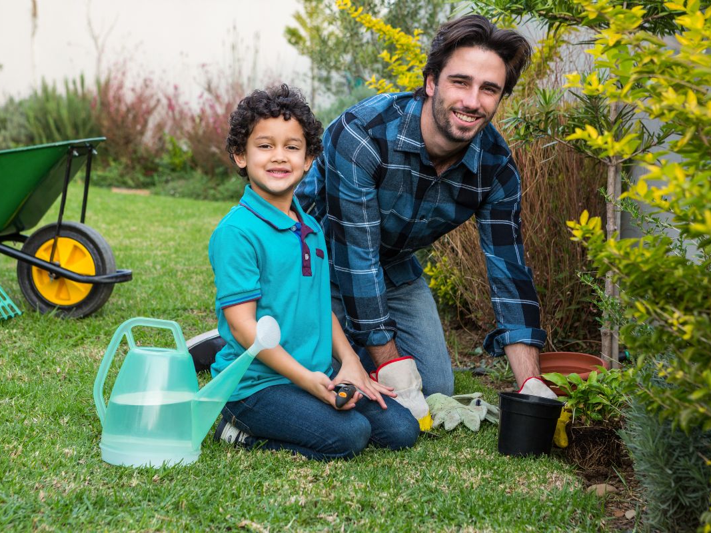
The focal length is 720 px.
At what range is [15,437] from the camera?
214 cm

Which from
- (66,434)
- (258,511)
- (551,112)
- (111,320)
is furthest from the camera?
(111,320)

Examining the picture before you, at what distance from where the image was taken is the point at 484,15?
2597 mm

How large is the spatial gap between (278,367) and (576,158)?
1893 millimetres

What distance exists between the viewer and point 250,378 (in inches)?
88.5

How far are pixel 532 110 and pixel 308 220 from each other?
4.70ft

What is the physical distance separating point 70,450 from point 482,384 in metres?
1.78

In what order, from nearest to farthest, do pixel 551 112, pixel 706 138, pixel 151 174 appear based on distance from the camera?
1. pixel 706 138
2. pixel 551 112
3. pixel 151 174

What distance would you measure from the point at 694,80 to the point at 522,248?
53.0 inches

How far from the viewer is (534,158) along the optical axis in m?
3.37

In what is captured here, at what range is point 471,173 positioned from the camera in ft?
8.67

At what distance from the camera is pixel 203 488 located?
73.8 inches

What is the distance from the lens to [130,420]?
199cm

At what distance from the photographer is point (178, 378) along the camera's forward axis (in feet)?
6.67

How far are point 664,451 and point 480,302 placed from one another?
1967mm

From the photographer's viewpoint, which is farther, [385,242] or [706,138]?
[385,242]

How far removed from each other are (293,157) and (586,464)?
52.3 inches

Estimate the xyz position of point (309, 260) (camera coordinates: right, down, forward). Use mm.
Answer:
(-148, -18, 2317)

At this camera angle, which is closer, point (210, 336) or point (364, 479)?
point (364, 479)

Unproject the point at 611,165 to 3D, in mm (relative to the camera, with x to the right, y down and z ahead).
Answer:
(851, -336, 2399)

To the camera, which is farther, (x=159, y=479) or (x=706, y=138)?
(x=159, y=479)

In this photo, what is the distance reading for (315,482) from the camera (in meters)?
1.99

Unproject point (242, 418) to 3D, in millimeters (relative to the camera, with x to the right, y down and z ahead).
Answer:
(-353, 474, 2236)
